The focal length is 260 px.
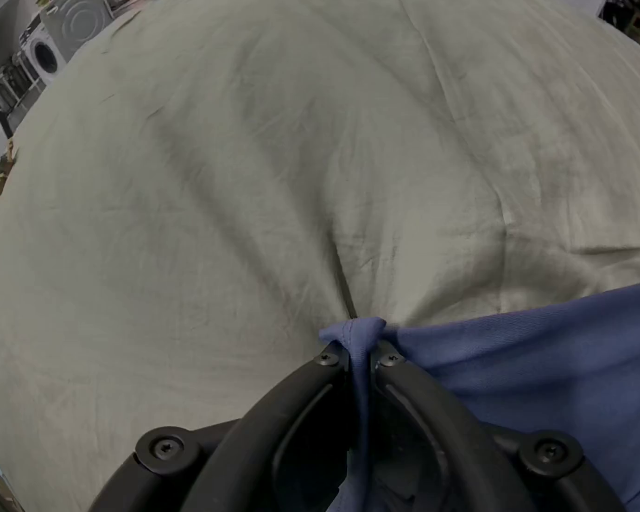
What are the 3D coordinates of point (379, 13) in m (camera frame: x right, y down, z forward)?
(0.044, -0.214, 0.161)

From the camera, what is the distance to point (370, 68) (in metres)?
0.131

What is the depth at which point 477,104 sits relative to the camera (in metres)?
0.114

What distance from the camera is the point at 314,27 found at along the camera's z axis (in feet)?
0.512

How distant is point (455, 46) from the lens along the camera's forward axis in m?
0.136

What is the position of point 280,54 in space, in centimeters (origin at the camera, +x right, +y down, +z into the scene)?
(-3.3, -13.6, 14.5)

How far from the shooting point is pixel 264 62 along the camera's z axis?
0.143m

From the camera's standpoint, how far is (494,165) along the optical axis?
0.106 meters

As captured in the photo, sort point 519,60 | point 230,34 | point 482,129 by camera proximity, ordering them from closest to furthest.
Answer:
1. point 482,129
2. point 519,60
3. point 230,34

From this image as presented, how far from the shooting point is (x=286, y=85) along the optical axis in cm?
13.4

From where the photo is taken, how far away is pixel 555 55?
0.438 feet

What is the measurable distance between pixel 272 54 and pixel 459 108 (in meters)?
0.131

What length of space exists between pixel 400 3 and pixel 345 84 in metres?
0.169

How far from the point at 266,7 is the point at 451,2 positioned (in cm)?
20.9

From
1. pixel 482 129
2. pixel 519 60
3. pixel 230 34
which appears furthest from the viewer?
pixel 230 34

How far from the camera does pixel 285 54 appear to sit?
14.4cm

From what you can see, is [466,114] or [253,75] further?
[253,75]

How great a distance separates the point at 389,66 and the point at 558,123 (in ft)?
0.393

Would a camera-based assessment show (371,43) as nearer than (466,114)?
No

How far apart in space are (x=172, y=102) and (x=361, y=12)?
17.7 cm

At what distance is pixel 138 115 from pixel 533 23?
17.30 inches

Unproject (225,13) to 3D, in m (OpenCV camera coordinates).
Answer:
(-0.118, -0.257, 0.196)

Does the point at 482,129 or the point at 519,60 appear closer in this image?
the point at 482,129
